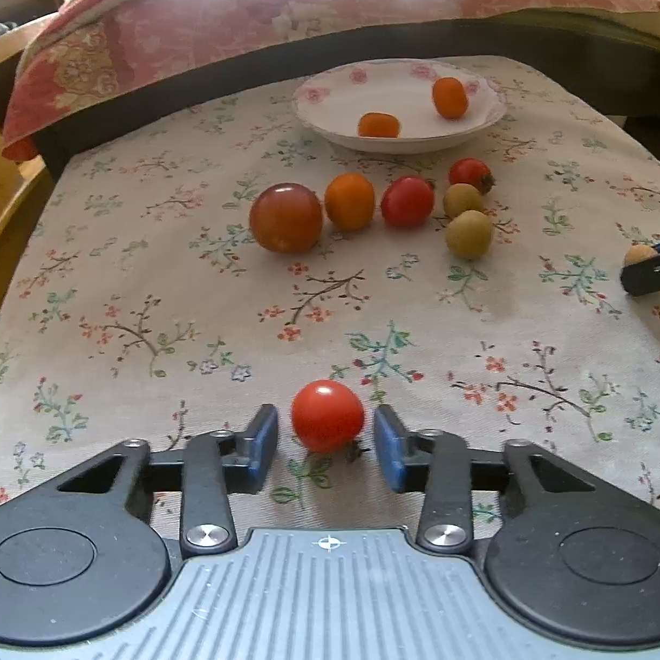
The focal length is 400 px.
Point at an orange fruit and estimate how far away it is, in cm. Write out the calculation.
Location: (349, 198)
Edges: (324, 201), (374, 201)
Apparent size = 374 - 324 = 50 px
Real size ~ 3.0 cm
Distance from the camera = focal length * real size / apparent size = 400 * 3.0 / 50 = 24.0 cm
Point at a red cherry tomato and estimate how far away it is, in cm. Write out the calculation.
Location: (328, 415)
Edges: (296, 434), (355, 394)
Apparent size = sqrt((355 - 296)**2 + (434 - 394)**2) = 71 px
Real size ~ 2.6 cm
Distance from the camera = focal length * real size / apparent size = 400 * 2.6 / 71 = 14.6 cm
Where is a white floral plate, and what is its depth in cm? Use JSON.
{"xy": [334, 98], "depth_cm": 33.8}
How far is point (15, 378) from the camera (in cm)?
20.1
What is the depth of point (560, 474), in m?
0.078
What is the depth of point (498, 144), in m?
0.286
